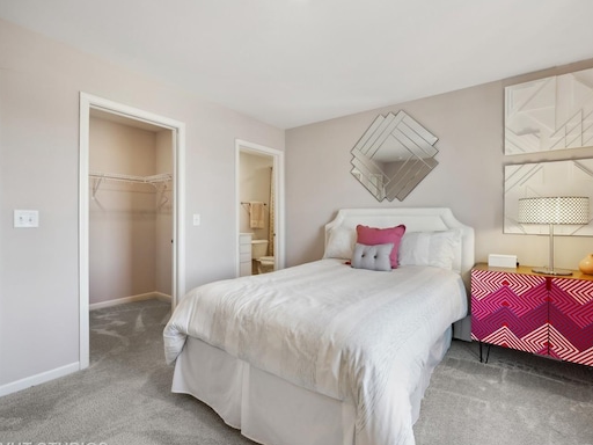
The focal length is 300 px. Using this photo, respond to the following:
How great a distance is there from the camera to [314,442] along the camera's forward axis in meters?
1.34

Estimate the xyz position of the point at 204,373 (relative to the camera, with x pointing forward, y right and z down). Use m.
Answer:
(1.87, -0.55, 0.92)

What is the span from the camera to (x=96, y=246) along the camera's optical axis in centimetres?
407

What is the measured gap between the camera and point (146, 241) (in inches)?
179

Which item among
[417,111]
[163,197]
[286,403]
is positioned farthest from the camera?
[163,197]

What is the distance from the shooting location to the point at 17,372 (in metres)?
2.15

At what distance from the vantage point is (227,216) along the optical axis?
3569mm

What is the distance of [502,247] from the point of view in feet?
8.72

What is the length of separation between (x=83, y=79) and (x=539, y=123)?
148 inches

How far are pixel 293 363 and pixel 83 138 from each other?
7.72 ft

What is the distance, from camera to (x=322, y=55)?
2389 mm

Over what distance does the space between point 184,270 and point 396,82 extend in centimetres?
277

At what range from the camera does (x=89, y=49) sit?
2.44 m

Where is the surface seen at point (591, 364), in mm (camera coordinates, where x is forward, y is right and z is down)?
(1873, 1951, 938)

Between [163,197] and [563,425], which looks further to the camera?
[163,197]

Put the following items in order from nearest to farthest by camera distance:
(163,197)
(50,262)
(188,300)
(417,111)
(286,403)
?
(286,403)
(188,300)
(50,262)
(417,111)
(163,197)

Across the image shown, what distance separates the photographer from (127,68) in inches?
107

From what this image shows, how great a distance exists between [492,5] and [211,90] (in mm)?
2457

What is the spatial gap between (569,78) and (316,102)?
2242mm

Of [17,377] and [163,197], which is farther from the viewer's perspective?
[163,197]

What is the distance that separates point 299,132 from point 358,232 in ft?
6.04

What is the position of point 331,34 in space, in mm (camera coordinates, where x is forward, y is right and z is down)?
(2116, 253, -1311)

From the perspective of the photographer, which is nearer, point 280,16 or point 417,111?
point 280,16
